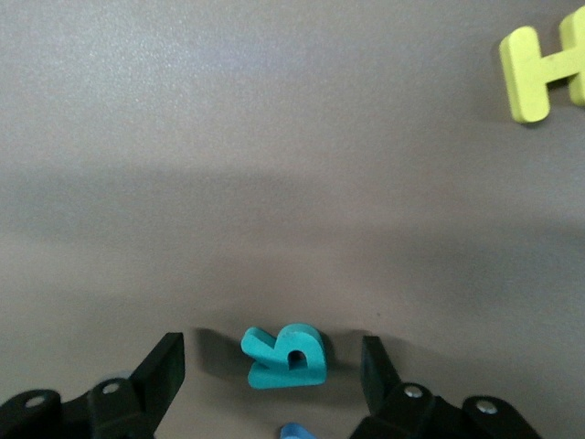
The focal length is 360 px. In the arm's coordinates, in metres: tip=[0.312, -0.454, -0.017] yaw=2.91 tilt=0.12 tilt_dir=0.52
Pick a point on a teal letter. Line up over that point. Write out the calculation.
Teal letter: pixel (286, 358)
Going straight down, the gripper lands at: (273, 357)
Offset right in the image ≈ 0.008 m
Offset up in the image ≈ 0.009 m
Image right, in the arm's axes = (cos(yaw), sin(yaw)) = (cos(2.91), sin(2.91)) = (-0.973, 0.230)
Image up, in the arm's axes = (-sin(yaw), cos(yaw)) = (-0.230, -0.973)
Move = offset right × image right + offset up × image up = 0.008 × (-0.973, 0.230) + 0.009 × (-0.230, -0.973) = (-0.010, -0.007) m
Goal = tip + move = (0.312, -0.454) + (-0.010, -0.007) = (0.302, -0.461) m
Distance to move = √((-0.010)² + (-0.007)²) = 0.012 m
Lined up to begin with (within 0.02 m)? 0.012 < 0.02, so yes
